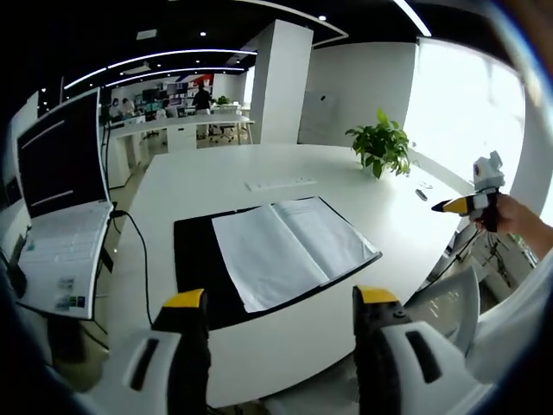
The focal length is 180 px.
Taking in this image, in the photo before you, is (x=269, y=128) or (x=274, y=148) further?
(x=269, y=128)

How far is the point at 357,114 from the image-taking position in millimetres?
2553

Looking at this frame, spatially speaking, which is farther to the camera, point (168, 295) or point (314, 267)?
point (314, 267)

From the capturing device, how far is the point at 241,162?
866 millimetres

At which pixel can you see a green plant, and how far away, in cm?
(380,147), 81.5 cm

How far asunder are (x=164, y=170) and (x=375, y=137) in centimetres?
109.3

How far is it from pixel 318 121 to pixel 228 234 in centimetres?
342.5

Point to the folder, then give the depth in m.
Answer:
[276, 251], 0.408 m

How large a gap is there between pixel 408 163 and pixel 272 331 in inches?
41.50

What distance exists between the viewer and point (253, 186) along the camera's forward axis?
0.673 meters

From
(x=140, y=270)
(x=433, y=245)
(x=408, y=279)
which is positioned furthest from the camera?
(x=433, y=245)

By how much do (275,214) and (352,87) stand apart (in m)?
3.123

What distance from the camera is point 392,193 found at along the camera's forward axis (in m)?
0.799

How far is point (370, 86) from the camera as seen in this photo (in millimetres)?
2183

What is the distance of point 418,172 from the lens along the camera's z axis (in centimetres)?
134.9

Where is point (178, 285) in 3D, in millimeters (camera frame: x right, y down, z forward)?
(-201, 156, 300)

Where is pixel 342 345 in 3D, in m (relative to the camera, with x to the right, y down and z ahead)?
(0.111, 0.240, 0.236)

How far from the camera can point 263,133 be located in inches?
112.27

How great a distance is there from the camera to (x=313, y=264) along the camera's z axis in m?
0.381
